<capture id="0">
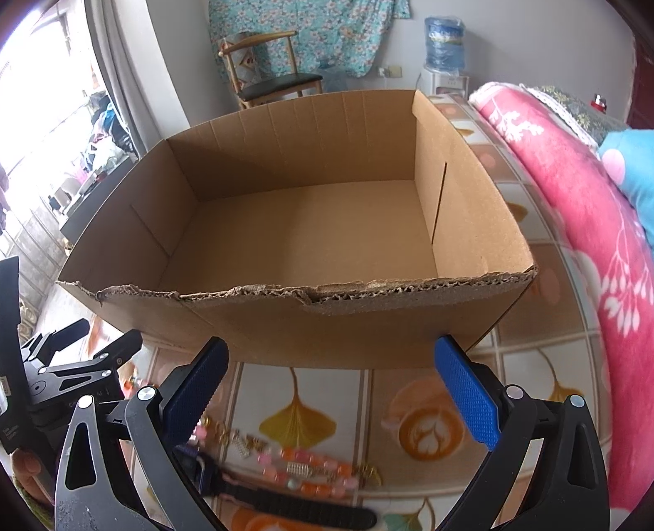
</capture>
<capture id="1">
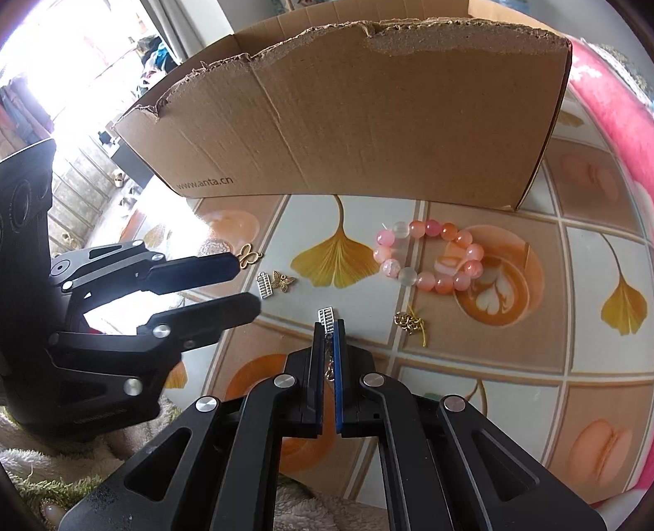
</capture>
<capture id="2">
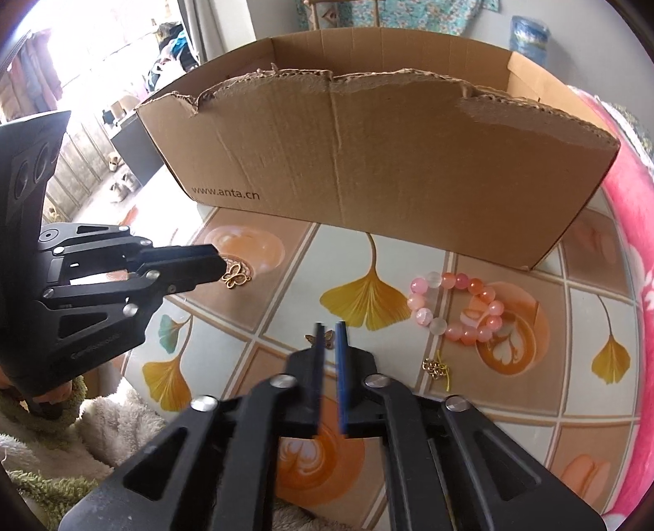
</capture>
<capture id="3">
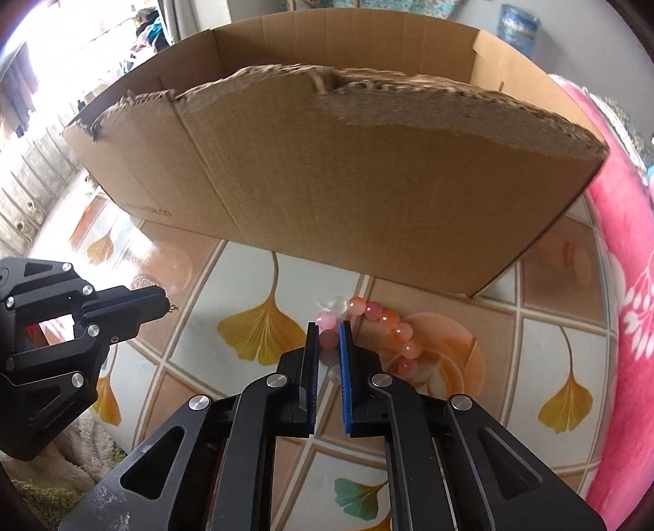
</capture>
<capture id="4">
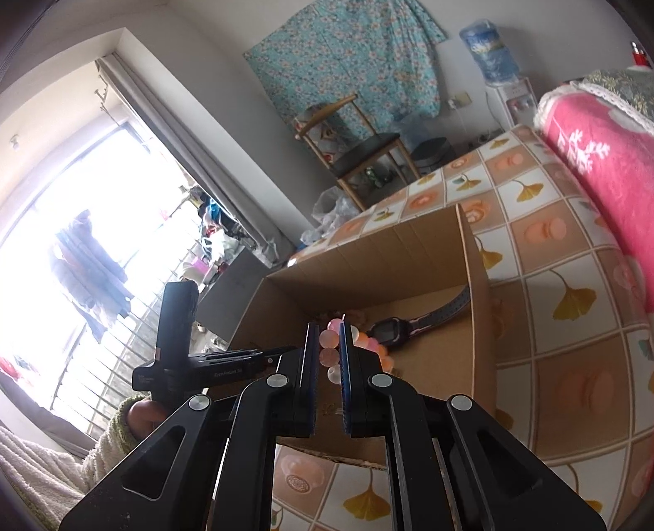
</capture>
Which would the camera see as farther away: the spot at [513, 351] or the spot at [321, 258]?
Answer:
The spot at [321, 258].
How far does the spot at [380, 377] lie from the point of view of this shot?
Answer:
80 mm.
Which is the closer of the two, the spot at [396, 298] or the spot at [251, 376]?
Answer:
The spot at [251, 376].
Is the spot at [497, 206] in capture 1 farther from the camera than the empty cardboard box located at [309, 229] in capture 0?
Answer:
No.
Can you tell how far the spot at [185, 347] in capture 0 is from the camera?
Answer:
175 mm.
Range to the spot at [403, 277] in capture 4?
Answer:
301 mm.
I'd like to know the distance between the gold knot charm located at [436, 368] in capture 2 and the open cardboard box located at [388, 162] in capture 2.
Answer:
108 mm.
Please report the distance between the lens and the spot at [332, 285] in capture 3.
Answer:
142 mm.
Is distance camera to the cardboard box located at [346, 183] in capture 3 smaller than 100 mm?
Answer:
Yes.
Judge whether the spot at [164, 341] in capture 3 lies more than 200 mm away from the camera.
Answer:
No.
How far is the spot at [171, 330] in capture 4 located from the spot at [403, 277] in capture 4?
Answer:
260 mm.
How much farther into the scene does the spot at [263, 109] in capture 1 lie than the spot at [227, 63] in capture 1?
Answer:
27 mm.
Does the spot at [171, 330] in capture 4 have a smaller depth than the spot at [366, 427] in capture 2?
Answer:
No.
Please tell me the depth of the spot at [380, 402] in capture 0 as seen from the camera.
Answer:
150 mm.
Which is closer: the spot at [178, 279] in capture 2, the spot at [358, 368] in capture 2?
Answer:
The spot at [358, 368] in capture 2.
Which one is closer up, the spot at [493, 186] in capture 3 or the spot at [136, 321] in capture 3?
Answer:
The spot at [493, 186] in capture 3.
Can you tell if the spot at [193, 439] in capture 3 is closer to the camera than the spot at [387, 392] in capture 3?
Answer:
Yes.
